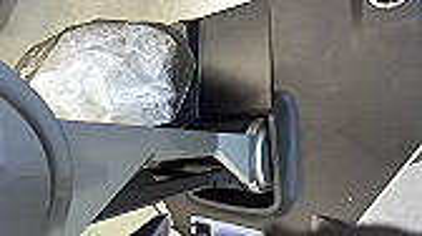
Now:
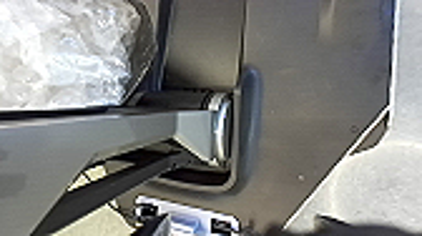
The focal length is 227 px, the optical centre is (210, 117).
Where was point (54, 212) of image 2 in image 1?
on the gripper
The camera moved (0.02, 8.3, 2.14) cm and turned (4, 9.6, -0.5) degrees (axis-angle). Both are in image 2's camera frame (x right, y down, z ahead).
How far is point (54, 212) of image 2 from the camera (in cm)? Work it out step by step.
Match in image 1: it moves with the camera, so can't triangulate
Estimated depth: about 14.7 cm
